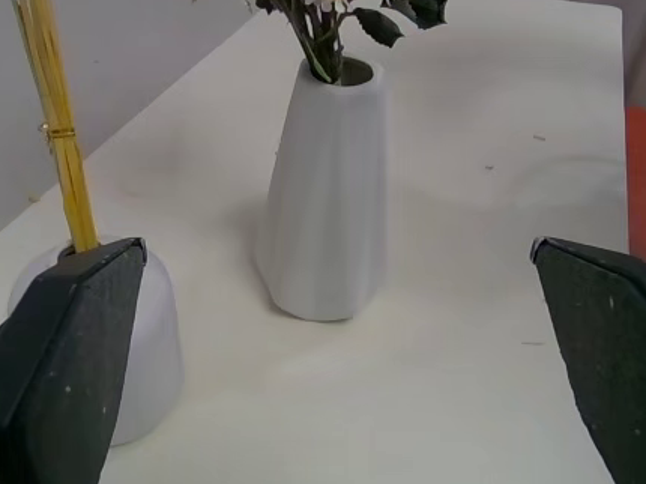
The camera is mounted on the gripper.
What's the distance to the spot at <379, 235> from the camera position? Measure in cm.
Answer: About 32.4 centimeters from the camera.
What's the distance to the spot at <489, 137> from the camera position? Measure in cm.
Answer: About 49.5 centimeters from the camera.
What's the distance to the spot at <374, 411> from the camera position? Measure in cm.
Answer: About 30.3 centimeters from the camera.
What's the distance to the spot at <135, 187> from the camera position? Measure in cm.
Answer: About 41.5 centimeters from the camera.
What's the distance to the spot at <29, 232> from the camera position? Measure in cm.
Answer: About 37.4 centimeters from the camera.
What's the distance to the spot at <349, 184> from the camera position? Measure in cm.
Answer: About 28.5 centimeters from the camera.
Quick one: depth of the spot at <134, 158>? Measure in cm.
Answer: 44.0 centimeters or so.
